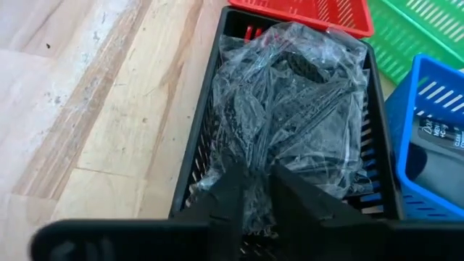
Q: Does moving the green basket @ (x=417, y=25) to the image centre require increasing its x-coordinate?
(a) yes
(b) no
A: b
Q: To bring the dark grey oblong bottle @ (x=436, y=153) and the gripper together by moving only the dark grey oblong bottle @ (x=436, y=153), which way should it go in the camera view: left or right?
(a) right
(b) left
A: b
